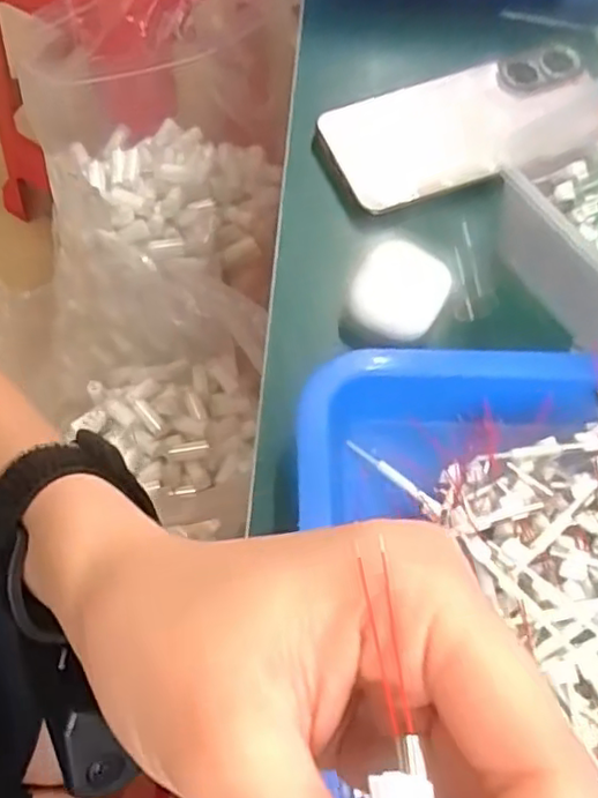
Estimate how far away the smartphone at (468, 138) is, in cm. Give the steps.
Edge pixels: (326, 160), (587, 77)
Real size across the line of sight ≈ 15.6 cm
Apparent size = √((587 - 326)² + (160 - 77)²) = 274 px
Focal length ≈ 710 px
Distance = focal length · real size / apparent size = 710 · 15.6 / 274 = 40.4 cm
